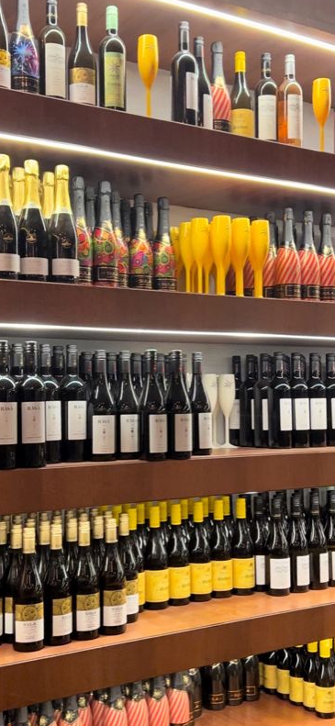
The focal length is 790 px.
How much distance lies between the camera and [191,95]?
2.02 meters

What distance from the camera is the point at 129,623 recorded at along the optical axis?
188 cm

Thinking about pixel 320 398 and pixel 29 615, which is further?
pixel 320 398

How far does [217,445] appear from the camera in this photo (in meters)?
2.20

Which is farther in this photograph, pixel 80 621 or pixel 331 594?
pixel 331 594

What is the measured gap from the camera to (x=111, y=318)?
5.79 ft

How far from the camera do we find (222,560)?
2.13 m

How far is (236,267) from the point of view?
2.11 metres

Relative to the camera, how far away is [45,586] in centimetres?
181

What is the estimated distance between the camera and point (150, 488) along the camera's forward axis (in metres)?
1.82

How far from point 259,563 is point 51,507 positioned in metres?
0.76

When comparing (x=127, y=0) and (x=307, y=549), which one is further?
(x=307, y=549)

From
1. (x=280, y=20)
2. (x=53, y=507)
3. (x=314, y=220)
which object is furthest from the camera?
(x=314, y=220)

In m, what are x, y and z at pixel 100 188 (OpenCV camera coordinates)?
(-0.16, -0.43, 1.94)

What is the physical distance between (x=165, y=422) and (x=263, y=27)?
1.05 metres

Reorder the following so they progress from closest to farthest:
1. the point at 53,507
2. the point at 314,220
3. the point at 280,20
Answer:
the point at 53,507
the point at 280,20
the point at 314,220

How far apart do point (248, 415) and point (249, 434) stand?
0.18ft

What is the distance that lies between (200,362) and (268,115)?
2.31 ft

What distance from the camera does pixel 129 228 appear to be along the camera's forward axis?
6.55ft

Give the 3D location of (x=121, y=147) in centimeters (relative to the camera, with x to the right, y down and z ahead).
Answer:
(-10, -49, 180)

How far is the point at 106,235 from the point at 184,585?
91 centimetres

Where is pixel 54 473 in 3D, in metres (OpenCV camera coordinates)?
(-0.24, 0.23, 1.67)

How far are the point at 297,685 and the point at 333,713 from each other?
12 centimetres
